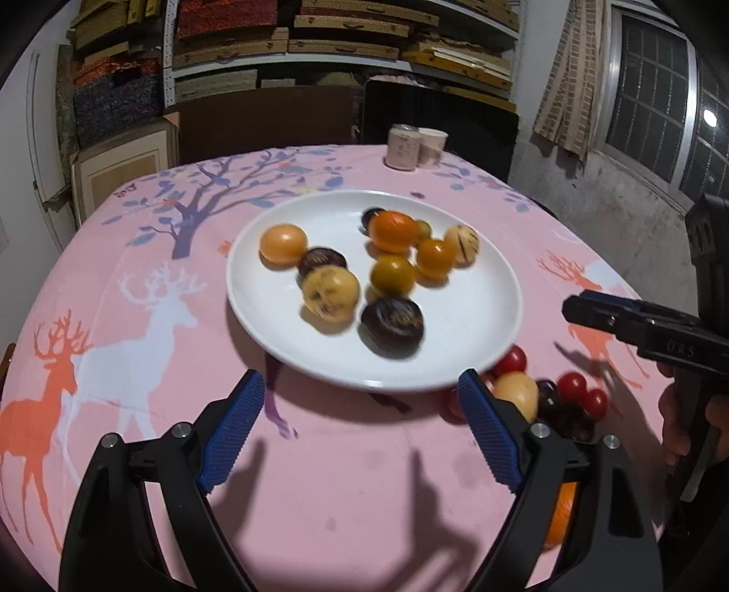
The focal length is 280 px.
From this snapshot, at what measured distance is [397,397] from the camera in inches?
7.03

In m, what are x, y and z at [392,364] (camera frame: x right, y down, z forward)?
(0.022, 0.044, 0.187)

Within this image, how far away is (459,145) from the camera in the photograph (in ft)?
4.278

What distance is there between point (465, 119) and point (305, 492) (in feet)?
5.385

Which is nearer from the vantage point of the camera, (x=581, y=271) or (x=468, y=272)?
(x=468, y=272)

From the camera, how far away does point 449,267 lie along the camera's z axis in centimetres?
24.2

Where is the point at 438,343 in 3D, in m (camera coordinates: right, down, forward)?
(0.059, 0.033, 0.205)

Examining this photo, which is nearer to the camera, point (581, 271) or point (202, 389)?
point (202, 389)

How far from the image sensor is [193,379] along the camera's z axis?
0.167 m

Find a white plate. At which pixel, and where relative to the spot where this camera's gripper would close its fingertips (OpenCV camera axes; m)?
[283,314], offset (-0.059, -0.023, 0.079)

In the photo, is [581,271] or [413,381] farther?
[581,271]

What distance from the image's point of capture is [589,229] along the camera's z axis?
1.112 metres

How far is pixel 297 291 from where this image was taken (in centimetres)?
23.1

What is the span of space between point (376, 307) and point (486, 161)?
1660 mm

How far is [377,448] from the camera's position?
152 mm

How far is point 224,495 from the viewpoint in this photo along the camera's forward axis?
4.57 inches

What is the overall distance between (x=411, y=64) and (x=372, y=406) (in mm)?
1557

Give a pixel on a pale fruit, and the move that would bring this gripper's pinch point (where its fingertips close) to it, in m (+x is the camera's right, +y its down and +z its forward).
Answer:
(514, 392), offset (0.094, 0.021, 0.015)

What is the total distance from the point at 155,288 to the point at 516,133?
1.932 metres
